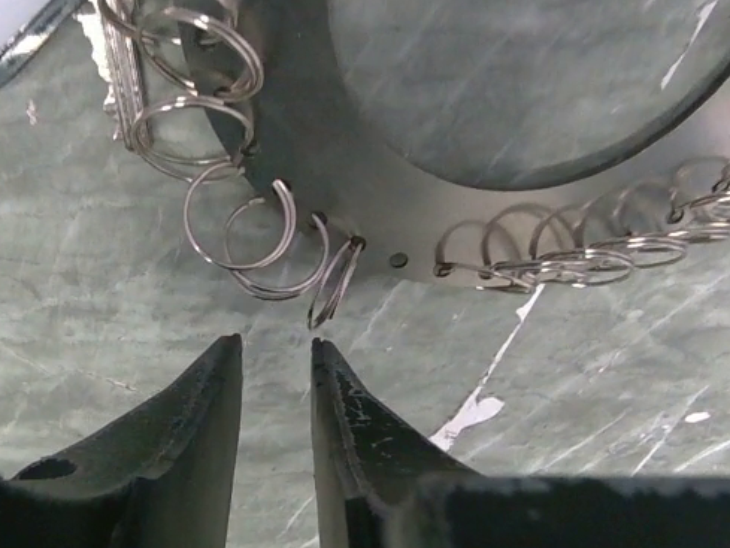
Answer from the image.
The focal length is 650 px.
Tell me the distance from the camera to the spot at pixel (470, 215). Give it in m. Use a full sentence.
The camera sees the spot at pixel (470, 215) at a depth of 0.149 metres.
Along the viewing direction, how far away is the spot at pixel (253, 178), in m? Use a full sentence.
The depth at the spot at pixel (253, 178) is 0.136 metres.
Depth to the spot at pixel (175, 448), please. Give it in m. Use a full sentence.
In camera coordinates, the spot at pixel (175, 448) has a depth of 0.081 metres.
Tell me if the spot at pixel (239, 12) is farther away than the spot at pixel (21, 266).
nope
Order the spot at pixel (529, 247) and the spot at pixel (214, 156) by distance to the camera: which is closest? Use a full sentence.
The spot at pixel (529, 247) and the spot at pixel (214, 156) differ in depth, and the closer of them is the spot at pixel (214, 156).
